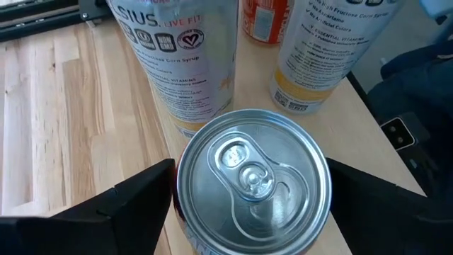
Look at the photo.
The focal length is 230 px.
If you scatter-plot the objects' pixel coordinates on matplotlib's default y-up axes without inverting them, which of the dark-topped can at pixel <253, 184> or the red can at pixel <265, 13> is plotted higher? the dark-topped can
Rotating the picture 90 degrees counterclockwise, which would sit farther right, the red can at pixel <265, 13> or the dark-topped can at pixel <253, 184>? the dark-topped can
